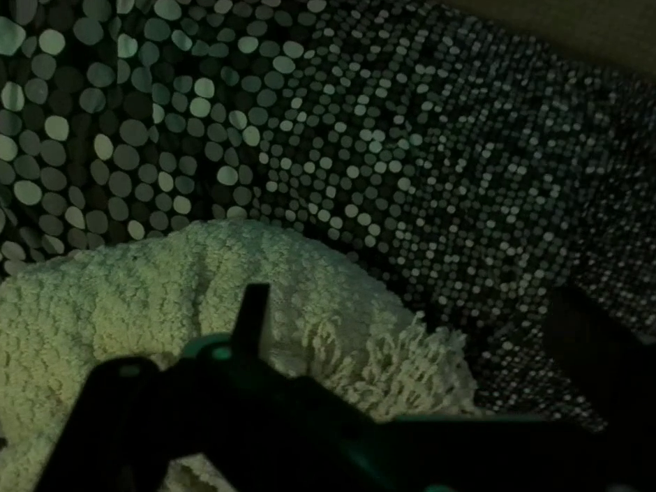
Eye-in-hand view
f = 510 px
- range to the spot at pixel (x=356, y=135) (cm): 53.2
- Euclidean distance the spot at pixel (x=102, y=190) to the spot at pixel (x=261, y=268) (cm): 26.0
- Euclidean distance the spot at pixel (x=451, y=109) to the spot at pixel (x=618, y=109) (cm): 18.3
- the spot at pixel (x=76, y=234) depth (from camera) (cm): 61.9
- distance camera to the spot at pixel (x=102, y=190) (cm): 58.4
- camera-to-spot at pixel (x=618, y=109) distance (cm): 56.3
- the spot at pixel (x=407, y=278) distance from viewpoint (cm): 51.9
